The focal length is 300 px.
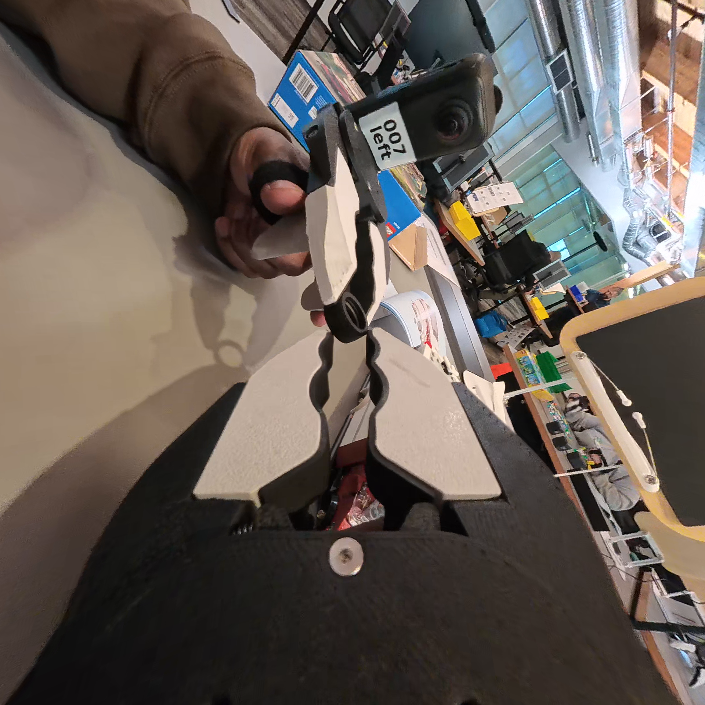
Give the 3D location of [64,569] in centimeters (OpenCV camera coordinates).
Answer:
(-11.2, 8.5, 11.5)

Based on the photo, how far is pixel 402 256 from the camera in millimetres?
537

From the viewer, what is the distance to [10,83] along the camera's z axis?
179 millimetres

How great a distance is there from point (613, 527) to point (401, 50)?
3.859m

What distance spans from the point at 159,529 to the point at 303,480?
0.029m

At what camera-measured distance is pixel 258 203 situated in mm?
164

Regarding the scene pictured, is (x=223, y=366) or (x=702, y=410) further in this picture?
(x=702, y=410)

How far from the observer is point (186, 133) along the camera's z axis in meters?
0.209

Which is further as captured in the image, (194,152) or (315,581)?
(194,152)

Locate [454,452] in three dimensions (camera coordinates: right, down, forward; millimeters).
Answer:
(25, 25, 72)

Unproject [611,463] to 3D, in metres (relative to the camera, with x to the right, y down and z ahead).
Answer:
(1.528, 0.652, 1.742)

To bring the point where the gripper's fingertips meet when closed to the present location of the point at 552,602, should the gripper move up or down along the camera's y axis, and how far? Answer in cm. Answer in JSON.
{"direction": "down", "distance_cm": 4.6}

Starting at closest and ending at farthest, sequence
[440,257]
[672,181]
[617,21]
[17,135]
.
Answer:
[17,135] < [440,257] < [617,21] < [672,181]

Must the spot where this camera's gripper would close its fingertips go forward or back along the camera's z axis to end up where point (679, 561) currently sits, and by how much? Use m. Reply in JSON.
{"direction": "forward", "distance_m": 1.106}

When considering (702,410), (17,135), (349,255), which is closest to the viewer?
(349,255)

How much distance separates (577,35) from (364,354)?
20.605 feet

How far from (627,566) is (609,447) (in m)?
0.696

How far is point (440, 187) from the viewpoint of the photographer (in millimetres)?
2102

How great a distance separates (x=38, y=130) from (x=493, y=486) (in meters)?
0.298

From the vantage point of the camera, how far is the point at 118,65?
0.190 meters

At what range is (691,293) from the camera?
1.498 feet

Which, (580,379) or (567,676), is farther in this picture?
(580,379)

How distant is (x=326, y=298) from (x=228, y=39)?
0.529m

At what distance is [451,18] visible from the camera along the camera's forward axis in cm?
382.9

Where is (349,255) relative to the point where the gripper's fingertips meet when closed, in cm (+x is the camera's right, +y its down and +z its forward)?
(0.0, -3.6, -0.8)

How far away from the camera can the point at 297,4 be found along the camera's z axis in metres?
3.982

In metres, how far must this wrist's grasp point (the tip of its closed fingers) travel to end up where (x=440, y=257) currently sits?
0.695
